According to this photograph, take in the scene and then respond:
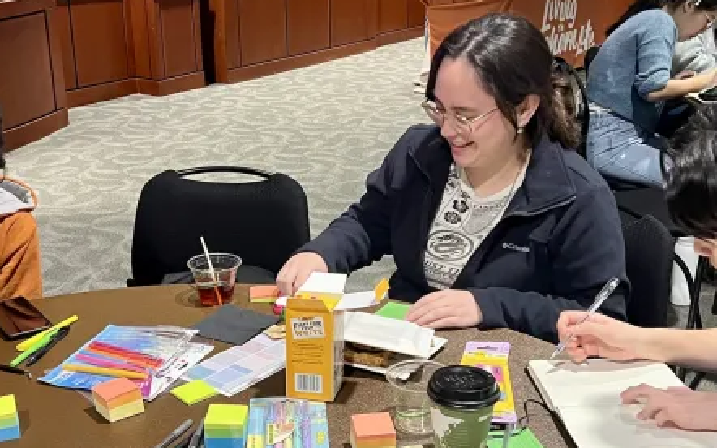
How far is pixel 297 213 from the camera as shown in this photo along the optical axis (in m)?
2.63

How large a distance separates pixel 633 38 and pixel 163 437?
2876 millimetres

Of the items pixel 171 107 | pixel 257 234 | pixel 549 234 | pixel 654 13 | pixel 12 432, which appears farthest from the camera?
pixel 171 107

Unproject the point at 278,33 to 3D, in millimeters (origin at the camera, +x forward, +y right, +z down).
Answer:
(8402, -720, -1707)

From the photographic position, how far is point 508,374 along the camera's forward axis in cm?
161

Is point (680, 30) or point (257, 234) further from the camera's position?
point (680, 30)

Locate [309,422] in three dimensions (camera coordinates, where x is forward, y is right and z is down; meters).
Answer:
(1.47, -0.08, 0.32)

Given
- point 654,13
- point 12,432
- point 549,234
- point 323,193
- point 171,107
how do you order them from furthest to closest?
point 171,107 → point 323,193 → point 654,13 → point 549,234 → point 12,432

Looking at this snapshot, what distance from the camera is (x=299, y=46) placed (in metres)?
8.70

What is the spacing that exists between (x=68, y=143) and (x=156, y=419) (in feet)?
16.5

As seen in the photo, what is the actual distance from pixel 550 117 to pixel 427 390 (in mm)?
941

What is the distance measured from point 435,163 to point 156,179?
0.88 meters

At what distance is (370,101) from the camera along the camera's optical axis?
7380 millimetres

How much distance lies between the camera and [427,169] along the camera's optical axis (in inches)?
86.2

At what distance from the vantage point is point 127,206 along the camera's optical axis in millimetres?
4982

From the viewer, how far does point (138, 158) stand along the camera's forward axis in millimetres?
5827

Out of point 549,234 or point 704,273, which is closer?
point 549,234

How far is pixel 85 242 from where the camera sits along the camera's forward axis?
4478 millimetres

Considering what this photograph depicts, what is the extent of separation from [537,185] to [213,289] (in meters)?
0.74

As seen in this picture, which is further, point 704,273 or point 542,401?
point 704,273

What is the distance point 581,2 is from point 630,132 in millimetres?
4485

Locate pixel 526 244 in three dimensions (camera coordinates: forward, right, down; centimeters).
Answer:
(205, 37, 5)

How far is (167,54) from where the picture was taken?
7448 millimetres
